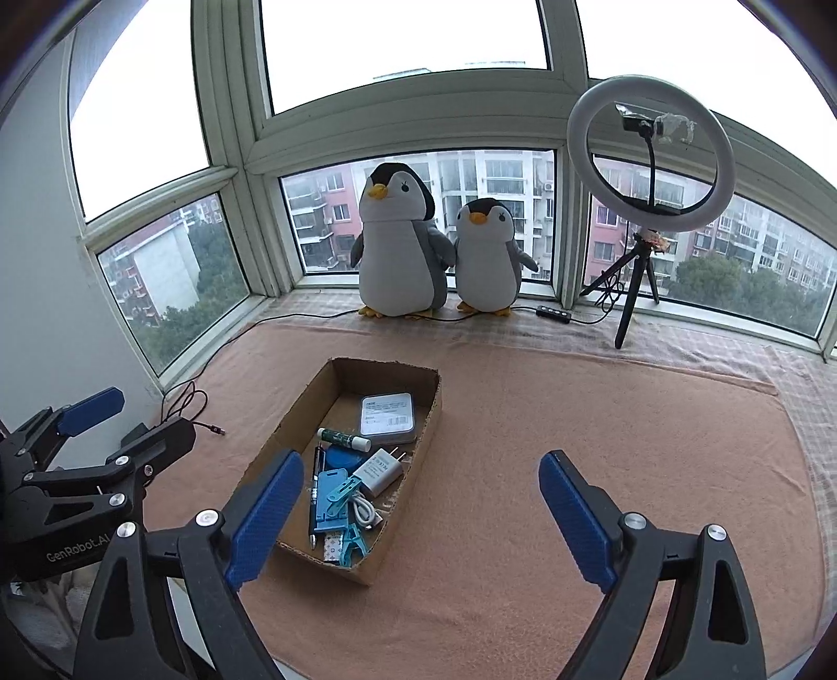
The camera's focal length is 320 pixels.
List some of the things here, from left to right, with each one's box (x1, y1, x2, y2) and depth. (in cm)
1. brown cardboard box: [239, 358, 442, 585]; 45.8 cm
2. green glue stick: [317, 428, 371, 452]; 36.9 cm
3. blue plastic clip: [326, 475, 361, 518]; 31.3 cm
4. blue plastic clip: [340, 523, 369, 568]; 28.5 cm
5. white coiled cable: [348, 491, 382, 529]; 30.5 cm
6. penguin plush toy: [350, 162, 456, 318]; 56.4 cm
7. white power adapter: [352, 448, 403, 497]; 34.1 cm
8. penguin plush toy: [455, 198, 538, 315]; 53.5 cm

